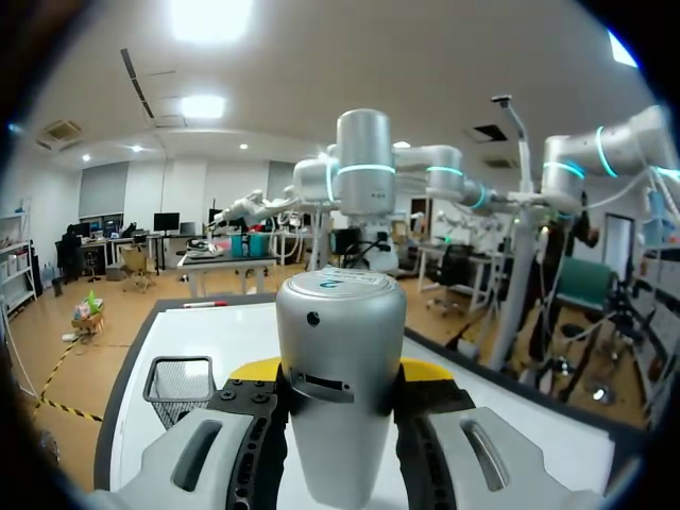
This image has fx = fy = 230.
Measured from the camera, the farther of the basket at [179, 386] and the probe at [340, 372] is the basket.
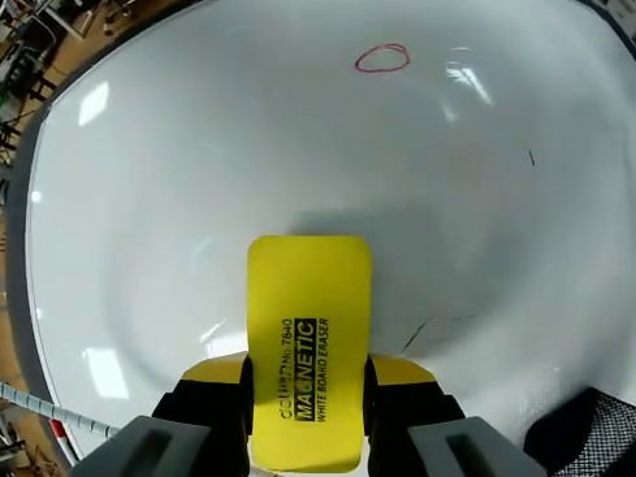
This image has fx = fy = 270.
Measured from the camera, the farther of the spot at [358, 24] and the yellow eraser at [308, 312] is the spot at [358, 24].
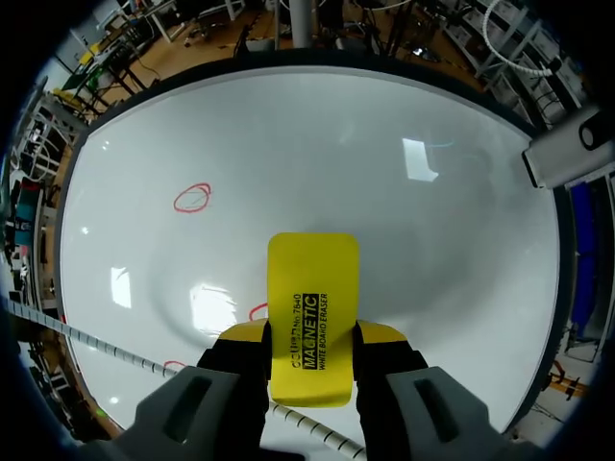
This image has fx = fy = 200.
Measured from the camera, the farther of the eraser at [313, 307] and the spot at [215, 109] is the spot at [215, 109].
